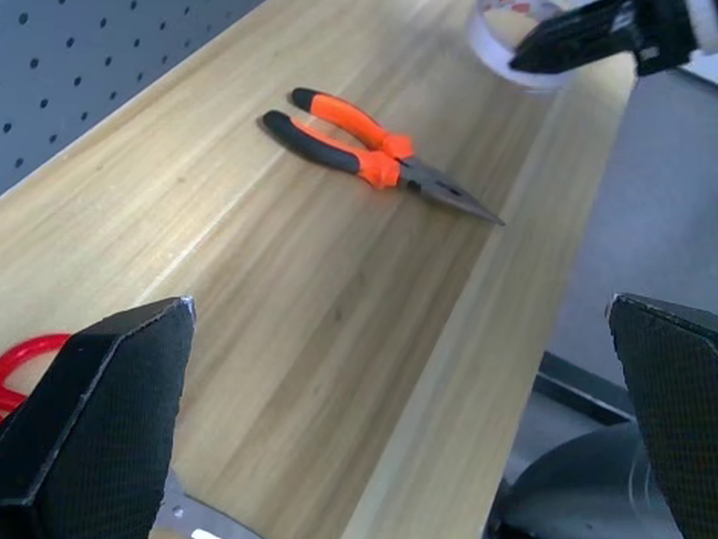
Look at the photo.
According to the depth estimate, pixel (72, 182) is 33 centimeters from the camera.
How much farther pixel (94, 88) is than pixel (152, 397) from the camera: 26 centimeters.
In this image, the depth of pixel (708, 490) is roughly 8 centimeters.
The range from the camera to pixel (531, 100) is 47 centimeters.
